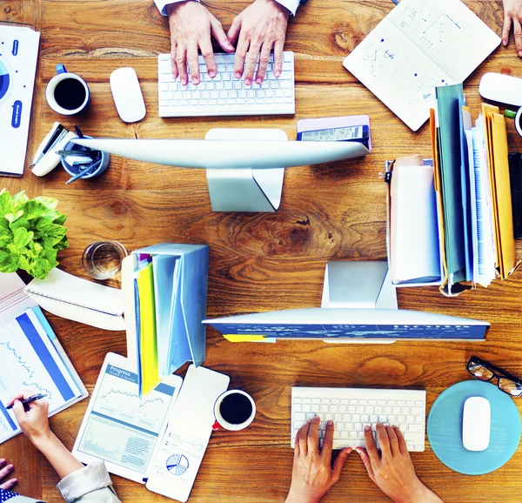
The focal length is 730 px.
- the yellow file folder at x=499, y=189 end-to-end length (feet): 1
- the blue file folder at x=169, y=302 depth (from camera) (feet): 5
- the yellow file folder at x=499, y=189 depth from viewpoint (feet): 4
- lens-to-white computer keyboard at x=225, y=91 distance (feet): 5
